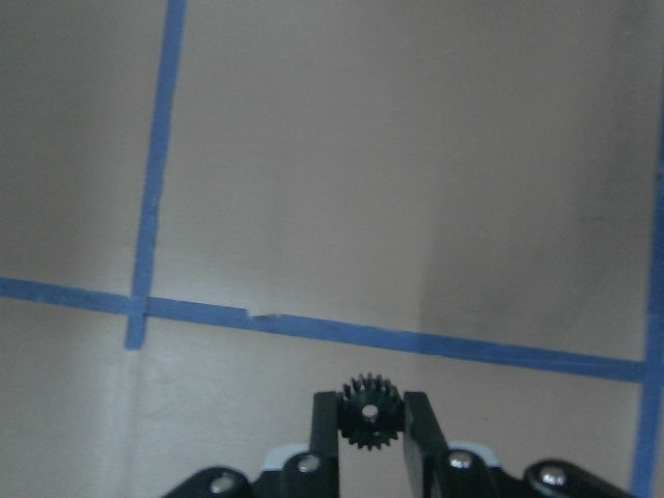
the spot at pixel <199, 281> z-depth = 24.1 cm
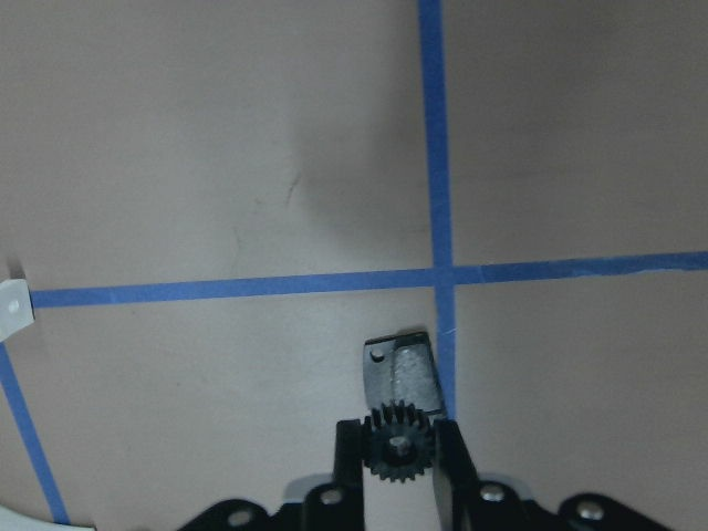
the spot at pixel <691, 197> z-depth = 26.0 cm
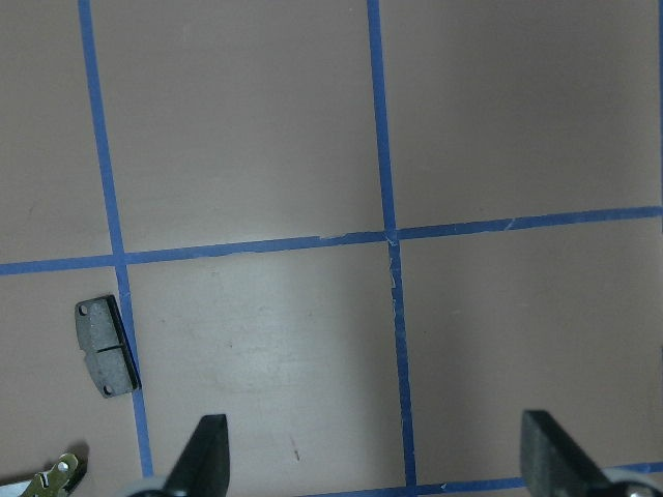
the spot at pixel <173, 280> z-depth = 43.2 cm
